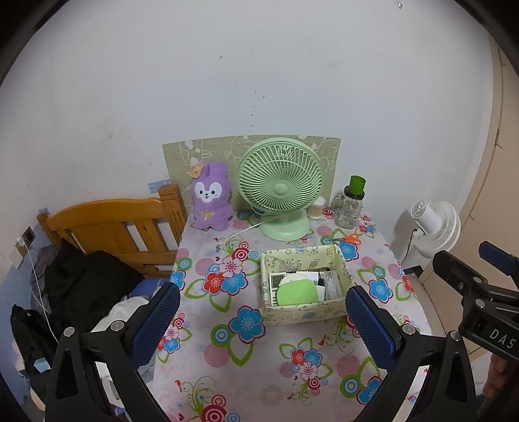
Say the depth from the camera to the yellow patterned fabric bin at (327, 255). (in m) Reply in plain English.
The camera sees the yellow patterned fabric bin at (327, 255) at a depth of 0.492 m.

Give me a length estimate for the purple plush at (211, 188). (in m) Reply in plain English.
At full length, the purple plush at (211, 188) measures close to 0.224 m.

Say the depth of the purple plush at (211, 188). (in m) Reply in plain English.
The distance between the lens and the purple plush at (211, 188) is 0.608 m.

